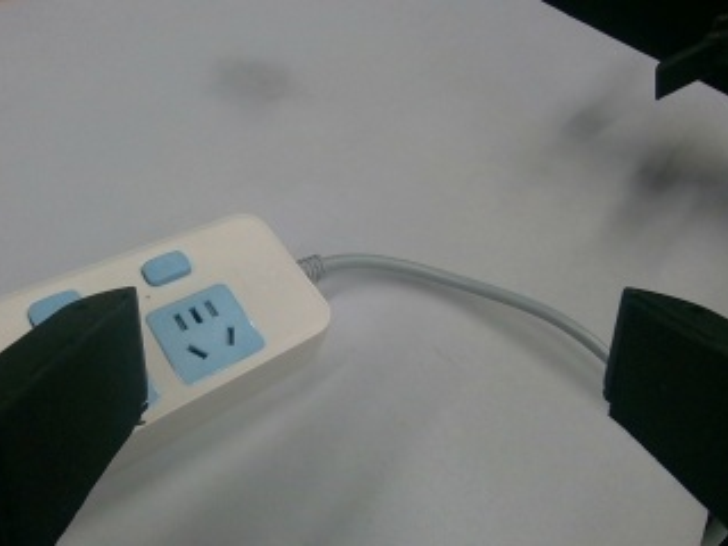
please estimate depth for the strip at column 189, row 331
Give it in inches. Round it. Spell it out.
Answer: Seven inches
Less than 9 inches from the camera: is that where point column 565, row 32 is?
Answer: No
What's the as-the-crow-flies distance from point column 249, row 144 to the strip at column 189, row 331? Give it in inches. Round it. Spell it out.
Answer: Six inches
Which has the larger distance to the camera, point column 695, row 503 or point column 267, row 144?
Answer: Point column 267, row 144
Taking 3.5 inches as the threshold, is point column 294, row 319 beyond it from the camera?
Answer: Yes
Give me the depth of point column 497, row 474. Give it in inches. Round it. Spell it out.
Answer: Eight inches
